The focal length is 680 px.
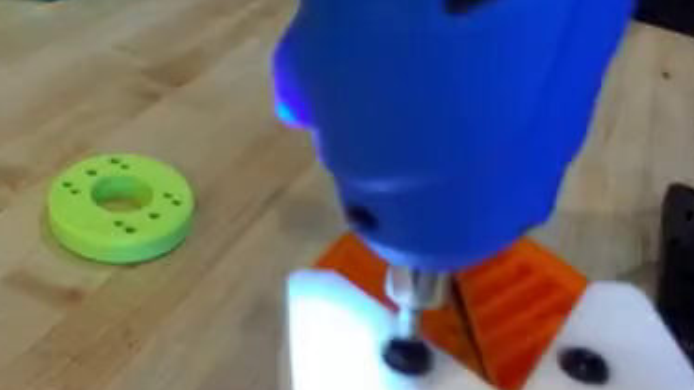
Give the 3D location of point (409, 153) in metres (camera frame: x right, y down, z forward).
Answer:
(0.008, -0.006, 0.096)

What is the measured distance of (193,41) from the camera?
626 mm

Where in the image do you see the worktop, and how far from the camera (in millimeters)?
[39,351], 323 millimeters

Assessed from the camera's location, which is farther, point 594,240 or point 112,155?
point 594,240

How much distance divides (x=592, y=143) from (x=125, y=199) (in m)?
0.403

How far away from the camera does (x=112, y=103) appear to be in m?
0.515

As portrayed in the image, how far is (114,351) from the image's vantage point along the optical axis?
333 mm

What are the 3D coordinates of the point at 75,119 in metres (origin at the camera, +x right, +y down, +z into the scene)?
(-0.205, -0.057, 0.488)

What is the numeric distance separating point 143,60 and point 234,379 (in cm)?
34.4

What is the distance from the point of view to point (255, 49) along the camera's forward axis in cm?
64.0

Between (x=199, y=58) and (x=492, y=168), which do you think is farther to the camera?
(x=199, y=58)

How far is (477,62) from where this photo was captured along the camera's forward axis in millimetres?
87

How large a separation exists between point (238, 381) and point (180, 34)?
39.9 centimetres

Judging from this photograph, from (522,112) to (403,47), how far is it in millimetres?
19

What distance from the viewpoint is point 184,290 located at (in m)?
0.378

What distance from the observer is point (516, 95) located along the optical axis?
9.1 cm

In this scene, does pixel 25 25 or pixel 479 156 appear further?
pixel 25 25

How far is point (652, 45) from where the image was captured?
0.833 meters
